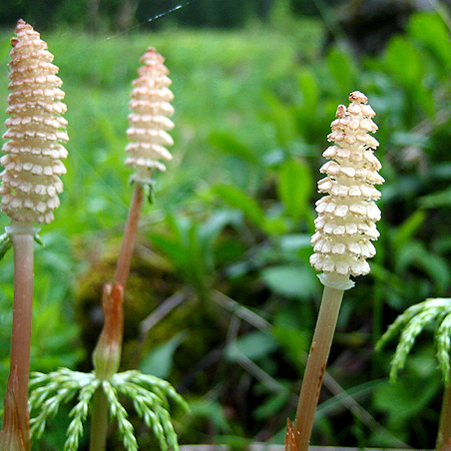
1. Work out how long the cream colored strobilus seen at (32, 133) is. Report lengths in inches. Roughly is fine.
1
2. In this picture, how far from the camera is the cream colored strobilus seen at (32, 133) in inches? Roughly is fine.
4
